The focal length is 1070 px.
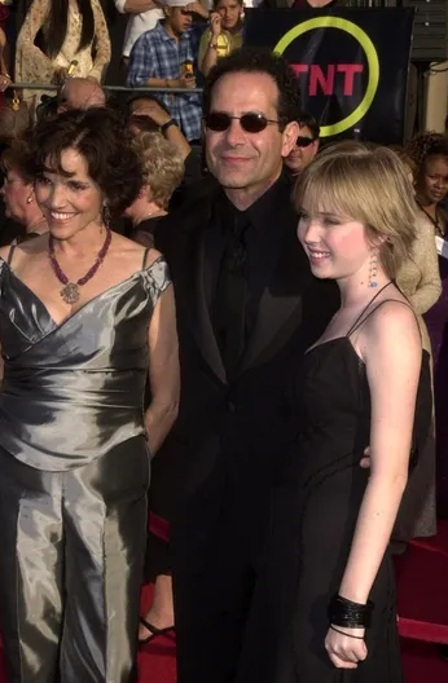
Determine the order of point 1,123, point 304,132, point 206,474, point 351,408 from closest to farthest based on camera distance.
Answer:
point 351,408 < point 206,474 < point 304,132 < point 1,123

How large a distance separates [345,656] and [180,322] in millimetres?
1132

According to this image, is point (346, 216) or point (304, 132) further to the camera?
point (304, 132)

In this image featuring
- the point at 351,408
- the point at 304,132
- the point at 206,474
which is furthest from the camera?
the point at 304,132

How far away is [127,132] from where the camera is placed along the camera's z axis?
3.38 metres

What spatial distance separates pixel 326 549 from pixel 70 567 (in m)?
0.95

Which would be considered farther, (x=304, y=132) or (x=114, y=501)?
(x=304, y=132)

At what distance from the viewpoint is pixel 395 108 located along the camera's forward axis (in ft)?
21.9

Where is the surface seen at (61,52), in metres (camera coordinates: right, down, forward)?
(-1.15, -2.05, 7.63)

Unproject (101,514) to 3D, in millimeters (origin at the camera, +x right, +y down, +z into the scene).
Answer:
(-367, 519, 3209)

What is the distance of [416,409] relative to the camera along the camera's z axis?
107 inches

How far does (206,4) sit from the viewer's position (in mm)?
8133

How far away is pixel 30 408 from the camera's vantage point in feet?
10.3

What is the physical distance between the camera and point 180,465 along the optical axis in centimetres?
316

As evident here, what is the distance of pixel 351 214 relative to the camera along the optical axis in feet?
8.52

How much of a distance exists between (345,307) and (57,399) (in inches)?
36.8

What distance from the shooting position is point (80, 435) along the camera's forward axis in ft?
10.3

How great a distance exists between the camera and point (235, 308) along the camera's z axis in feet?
9.85

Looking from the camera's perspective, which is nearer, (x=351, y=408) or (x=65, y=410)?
(x=351, y=408)

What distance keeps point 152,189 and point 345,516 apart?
2242mm

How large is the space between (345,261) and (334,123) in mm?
4288

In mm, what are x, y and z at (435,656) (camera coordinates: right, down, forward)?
(914, 1361, 4606)

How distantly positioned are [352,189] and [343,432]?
1.94ft
